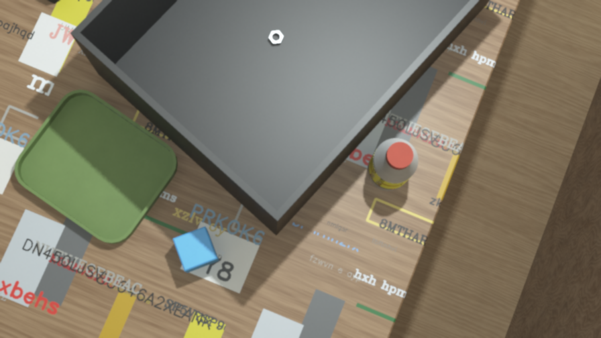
Which one is farther, camera-wise: pixel (548, 135) or the nut at (278, 34)?
pixel (548, 135)
Is the separation between the tray at (96, 166) and the camera under 780 millimetres? Answer yes or no.
no
Give me the depth of the cube at (195, 249).
1107 millimetres
